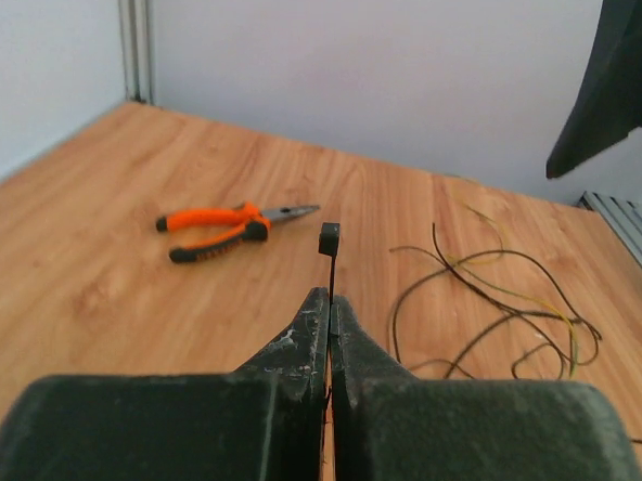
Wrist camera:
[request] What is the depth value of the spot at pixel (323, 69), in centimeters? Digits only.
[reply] 62.0
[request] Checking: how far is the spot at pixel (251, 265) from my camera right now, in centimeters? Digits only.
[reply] 37.9
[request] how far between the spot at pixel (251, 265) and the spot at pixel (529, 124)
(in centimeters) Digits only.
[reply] 48.9
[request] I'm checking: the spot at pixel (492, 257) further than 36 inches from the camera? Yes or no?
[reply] No.
